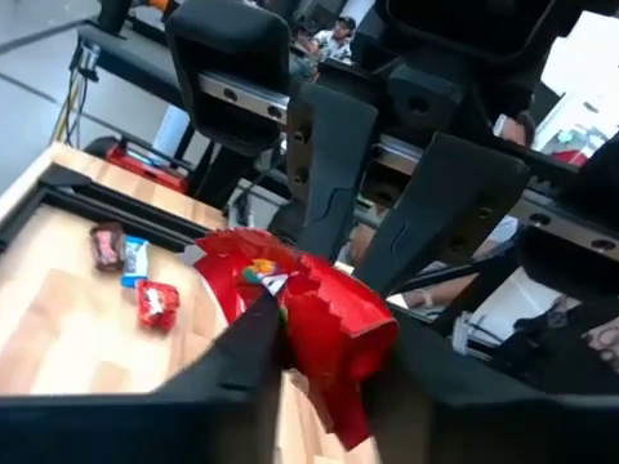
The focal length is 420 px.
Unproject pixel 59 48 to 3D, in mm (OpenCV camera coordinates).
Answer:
(-2012, -1483, 3222)

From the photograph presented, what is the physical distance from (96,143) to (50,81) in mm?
1510

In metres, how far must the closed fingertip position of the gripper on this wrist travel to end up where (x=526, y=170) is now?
0.069

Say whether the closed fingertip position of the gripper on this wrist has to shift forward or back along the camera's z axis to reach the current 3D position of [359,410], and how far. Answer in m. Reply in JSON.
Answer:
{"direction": "back", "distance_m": 0.023}

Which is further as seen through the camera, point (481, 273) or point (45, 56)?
point (45, 56)

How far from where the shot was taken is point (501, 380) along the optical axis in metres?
0.064

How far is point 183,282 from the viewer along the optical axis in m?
0.595

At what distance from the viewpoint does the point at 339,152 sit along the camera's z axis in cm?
13.1

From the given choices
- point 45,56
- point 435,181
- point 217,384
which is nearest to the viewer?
point 217,384

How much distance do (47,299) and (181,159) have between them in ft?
4.274

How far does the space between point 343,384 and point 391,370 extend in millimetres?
11

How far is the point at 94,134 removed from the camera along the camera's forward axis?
208.3cm

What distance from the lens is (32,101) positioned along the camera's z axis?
236.2cm

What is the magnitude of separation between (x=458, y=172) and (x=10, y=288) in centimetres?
48.6

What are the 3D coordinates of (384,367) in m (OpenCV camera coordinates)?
(0.014, 0.026, 0.081)

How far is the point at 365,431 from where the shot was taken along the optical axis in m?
0.089

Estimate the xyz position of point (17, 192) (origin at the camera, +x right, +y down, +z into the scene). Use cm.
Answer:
(-39.1, -5.3, 53.1)

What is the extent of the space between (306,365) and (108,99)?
9.411 feet

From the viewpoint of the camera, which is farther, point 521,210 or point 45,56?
point 45,56

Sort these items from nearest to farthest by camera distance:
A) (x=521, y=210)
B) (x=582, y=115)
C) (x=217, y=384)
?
(x=217, y=384) < (x=521, y=210) < (x=582, y=115)

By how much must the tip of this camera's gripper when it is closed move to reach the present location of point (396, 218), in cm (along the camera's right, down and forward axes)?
(2.3, -2.4, 1.6)

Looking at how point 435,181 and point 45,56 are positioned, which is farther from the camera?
point 45,56

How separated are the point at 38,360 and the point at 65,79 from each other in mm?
3063

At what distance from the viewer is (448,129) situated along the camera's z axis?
5.43 inches

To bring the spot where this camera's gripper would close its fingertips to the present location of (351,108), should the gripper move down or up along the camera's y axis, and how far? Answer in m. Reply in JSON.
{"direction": "up", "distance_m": 0.058}

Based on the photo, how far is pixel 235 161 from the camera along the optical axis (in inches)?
35.14

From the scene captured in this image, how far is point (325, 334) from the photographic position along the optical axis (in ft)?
0.271
